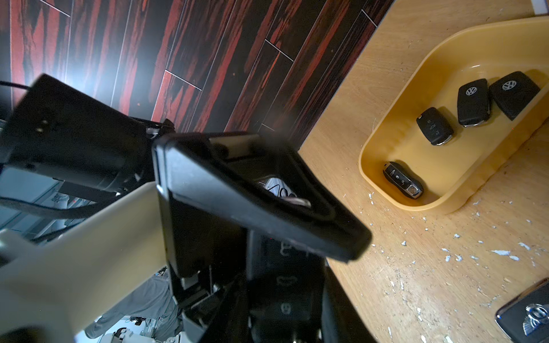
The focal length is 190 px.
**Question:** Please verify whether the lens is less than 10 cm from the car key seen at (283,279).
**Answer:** Yes

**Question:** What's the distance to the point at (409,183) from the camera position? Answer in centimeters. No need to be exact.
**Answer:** Around 31 cm

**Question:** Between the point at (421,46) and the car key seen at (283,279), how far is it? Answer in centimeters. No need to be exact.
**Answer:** Around 54 cm

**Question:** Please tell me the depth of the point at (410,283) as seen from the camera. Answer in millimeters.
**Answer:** Around 281 mm

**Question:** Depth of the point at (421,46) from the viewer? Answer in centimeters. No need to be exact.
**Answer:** Around 41 cm

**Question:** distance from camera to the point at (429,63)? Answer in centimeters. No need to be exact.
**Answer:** Around 31 cm

